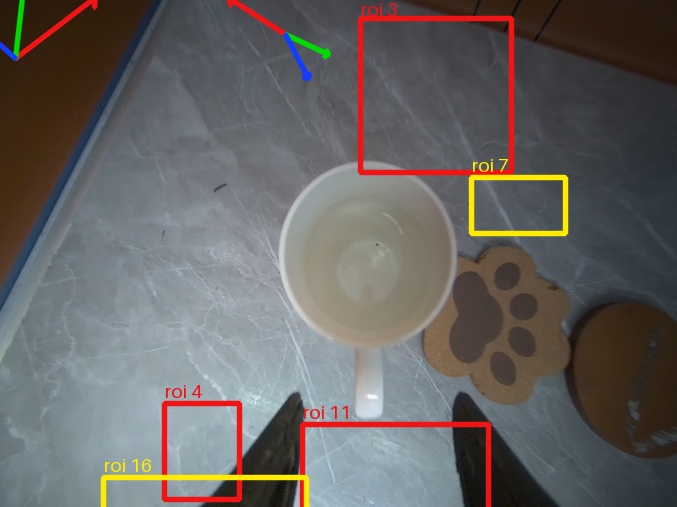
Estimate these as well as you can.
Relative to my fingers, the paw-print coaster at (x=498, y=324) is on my right.
